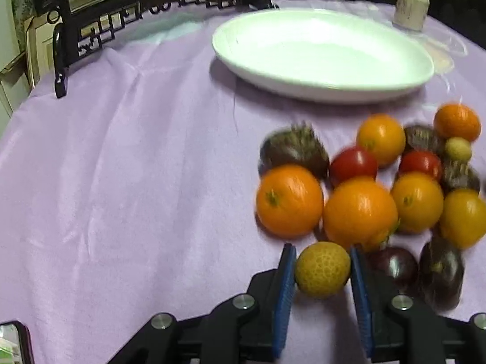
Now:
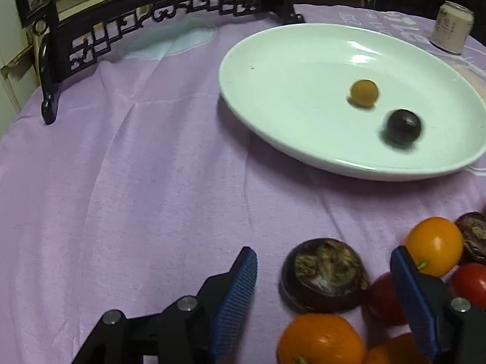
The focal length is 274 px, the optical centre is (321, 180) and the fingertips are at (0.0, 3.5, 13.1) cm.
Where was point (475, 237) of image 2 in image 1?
[418, 137]
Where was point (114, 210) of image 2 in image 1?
[128, 136]
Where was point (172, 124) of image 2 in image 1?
[174, 81]
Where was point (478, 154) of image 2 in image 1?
[418, 80]
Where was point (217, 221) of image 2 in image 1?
[212, 133]
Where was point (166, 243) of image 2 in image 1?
[172, 150]
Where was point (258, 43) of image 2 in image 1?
[242, 24]
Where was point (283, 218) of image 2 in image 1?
[262, 128]
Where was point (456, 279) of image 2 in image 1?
[402, 162]
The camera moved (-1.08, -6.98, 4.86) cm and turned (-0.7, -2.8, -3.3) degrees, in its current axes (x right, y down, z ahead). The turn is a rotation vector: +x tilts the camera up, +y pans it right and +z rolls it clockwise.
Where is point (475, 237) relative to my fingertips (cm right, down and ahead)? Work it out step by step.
Match in image 1: (418, 137)
Lens distortion: too large to triangulate
Depth ≈ 15.3 cm
Right of the camera ≈ 9.9 cm
Down from the camera ≈ 3.7 cm
From the fingertips = (right, down, depth) − fingertips = (9.9, 3.7, 15.3) − (0.0, 3.5, 13.1) = (9.9, 0.2, 2.2) cm
Between the fingers? no
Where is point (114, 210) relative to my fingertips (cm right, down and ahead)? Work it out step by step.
Match in image 1: (128, 136)
Lens distortion: too large to triangulate
Depth ≈ 14.7 cm
Right of the camera ≈ -14.2 cm
Down from the camera ≈ 2.1 cm
From the fingertips = (right, down, depth) − fingertips = (-14.2, 2.1, 14.7) − (0.0, 3.5, 13.1) = (-14.2, -1.4, 1.6) cm
Between the fingers? no
